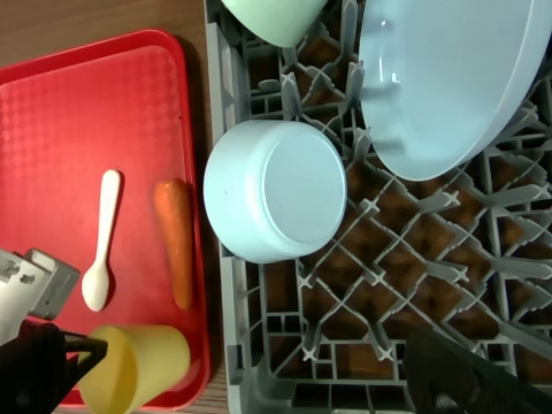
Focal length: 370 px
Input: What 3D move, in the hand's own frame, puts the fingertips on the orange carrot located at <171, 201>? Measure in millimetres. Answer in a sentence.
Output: The gripper should go 62 mm left, 78 mm down and 265 mm forward.
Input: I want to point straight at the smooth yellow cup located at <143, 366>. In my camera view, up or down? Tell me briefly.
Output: Down, in the camera frame.
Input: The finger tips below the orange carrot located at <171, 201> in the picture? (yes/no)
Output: Yes.
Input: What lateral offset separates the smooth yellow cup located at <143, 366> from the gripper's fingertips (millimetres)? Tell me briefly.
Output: Just about 77 mm left.
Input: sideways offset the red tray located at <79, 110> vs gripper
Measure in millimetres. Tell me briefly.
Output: Something like 187 mm left.
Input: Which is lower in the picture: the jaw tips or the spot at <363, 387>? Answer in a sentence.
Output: The spot at <363, 387> is lower in the picture.
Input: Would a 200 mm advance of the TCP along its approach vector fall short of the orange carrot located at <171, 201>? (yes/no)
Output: Yes
